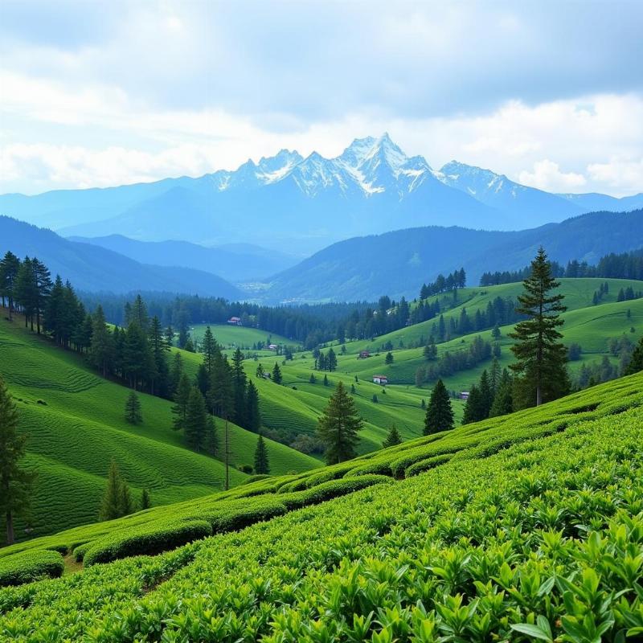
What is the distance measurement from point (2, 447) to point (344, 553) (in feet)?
168

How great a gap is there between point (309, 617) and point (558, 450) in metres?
13.6

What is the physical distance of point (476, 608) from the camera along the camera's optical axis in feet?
17.4

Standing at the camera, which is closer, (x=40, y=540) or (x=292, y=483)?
(x=292, y=483)

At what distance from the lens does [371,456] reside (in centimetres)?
4753

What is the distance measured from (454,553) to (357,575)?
1.47 metres

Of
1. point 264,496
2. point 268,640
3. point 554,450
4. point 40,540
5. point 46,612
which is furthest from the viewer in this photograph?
point 40,540

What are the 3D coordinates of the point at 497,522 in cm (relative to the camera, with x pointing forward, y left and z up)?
(902, -335, -383)

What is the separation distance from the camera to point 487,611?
203 inches

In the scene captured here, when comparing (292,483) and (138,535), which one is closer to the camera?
(138,535)

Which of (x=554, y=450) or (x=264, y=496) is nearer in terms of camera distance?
(x=554, y=450)

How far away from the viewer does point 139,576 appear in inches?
616

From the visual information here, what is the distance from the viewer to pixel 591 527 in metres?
7.90

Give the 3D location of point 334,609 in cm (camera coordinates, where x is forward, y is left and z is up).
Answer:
(629, -18, -383)

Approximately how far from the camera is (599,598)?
15.8 feet

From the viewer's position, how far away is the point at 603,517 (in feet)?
26.4

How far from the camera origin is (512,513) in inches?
361

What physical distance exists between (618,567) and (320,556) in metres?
6.20

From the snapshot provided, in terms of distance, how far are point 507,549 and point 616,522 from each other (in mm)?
2120

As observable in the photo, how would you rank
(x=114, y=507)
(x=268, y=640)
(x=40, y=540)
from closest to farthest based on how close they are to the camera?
(x=268, y=640) < (x=40, y=540) < (x=114, y=507)

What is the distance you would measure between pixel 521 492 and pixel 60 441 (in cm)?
8013

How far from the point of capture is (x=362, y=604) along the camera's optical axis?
20.8ft

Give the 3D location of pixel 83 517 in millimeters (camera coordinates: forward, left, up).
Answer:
(61656, 31089, -25531)
